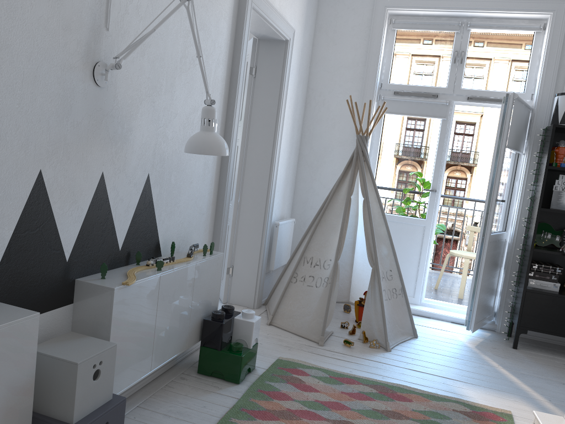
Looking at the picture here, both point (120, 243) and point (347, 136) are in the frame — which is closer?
point (120, 243)

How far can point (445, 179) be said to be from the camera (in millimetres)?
25345

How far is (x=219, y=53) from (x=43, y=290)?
1.60 metres

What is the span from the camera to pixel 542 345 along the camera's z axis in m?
3.85

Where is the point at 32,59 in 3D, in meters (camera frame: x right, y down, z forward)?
(-0.77, -0.48, 1.52)

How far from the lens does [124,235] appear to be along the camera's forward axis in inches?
83.2

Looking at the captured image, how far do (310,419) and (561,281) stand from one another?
2647 millimetres

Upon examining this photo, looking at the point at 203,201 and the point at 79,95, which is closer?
the point at 79,95

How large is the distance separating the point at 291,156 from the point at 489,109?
2313 centimetres

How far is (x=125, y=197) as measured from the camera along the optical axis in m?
2.08

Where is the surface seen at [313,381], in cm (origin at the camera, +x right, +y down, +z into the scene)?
(17, 90, 267)

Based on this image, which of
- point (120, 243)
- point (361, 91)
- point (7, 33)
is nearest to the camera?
point (7, 33)

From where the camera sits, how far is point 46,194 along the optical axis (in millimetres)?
1651

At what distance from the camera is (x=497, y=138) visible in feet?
11.9

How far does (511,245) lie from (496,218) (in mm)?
386

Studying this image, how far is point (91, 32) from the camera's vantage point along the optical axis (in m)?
1.74

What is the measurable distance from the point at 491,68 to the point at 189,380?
3.43m

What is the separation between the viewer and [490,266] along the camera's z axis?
3.83 metres

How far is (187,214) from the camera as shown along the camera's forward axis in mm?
2623

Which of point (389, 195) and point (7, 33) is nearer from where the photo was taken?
point (7, 33)

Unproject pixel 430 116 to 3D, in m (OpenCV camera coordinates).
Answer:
(1.28, -0.86, 4.23)

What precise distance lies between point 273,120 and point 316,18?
1.29m

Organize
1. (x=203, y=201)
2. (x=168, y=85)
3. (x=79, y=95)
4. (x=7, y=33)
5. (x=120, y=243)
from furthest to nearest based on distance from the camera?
(x=203, y=201) → (x=168, y=85) → (x=120, y=243) → (x=79, y=95) → (x=7, y=33)
